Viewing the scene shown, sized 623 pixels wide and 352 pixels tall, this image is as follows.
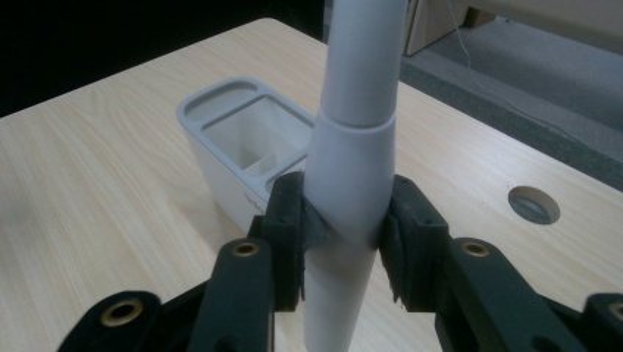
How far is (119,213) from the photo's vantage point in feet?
1.060

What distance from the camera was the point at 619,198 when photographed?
0.332 m

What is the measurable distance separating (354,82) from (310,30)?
4.903ft

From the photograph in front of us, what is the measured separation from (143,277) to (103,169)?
15.3 centimetres

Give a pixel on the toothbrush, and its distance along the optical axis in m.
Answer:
[354, 160], 0.078 m

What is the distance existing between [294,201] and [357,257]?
0.028 metres

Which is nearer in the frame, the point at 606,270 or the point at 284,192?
the point at 284,192

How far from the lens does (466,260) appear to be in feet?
0.214

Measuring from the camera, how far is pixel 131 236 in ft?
1.002

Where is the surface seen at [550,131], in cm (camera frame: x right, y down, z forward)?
(100.2, -18.7, 132.7)

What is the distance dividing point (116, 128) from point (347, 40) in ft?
1.391

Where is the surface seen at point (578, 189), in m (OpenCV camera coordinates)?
(0.286, 0.015, 0.340)

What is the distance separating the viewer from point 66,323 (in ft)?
0.842

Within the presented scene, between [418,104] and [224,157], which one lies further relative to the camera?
[418,104]

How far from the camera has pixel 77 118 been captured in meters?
0.418

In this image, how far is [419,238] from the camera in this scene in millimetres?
73

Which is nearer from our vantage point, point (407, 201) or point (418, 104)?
point (407, 201)

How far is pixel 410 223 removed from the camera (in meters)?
0.076
